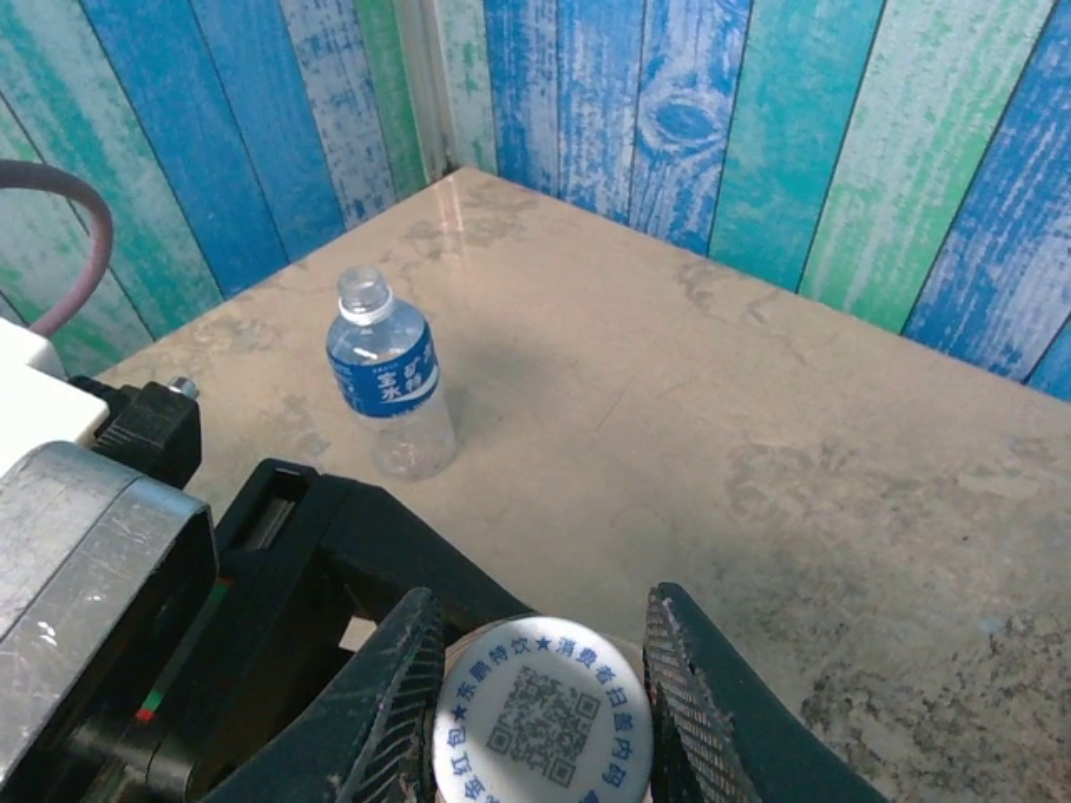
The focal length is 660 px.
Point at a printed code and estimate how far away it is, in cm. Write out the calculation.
Pixel: (544, 720)
Endpoints: (504, 708), (584, 744)
Span in pixels = sqrt((584 - 504)^2 + (744 - 708)^2) = 88 px
Actual span: about 1.1 cm
Depth = focal length * actual span / span in pixels = 660 * 1.1 / 88 = 8.3 cm
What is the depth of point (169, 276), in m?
0.638
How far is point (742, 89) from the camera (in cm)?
53.2
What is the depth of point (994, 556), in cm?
39.8
